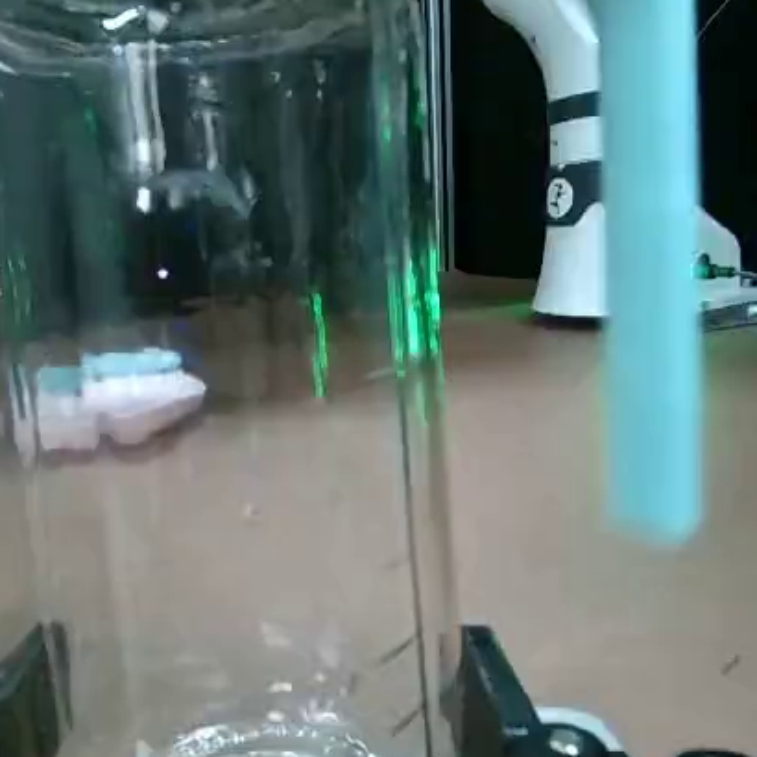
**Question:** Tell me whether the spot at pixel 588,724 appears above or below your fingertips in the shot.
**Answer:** Below.

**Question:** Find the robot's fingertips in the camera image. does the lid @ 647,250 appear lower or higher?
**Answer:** Higher.

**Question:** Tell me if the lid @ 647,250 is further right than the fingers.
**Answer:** Yes.

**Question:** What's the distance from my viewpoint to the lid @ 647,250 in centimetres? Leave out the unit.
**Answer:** 13.0

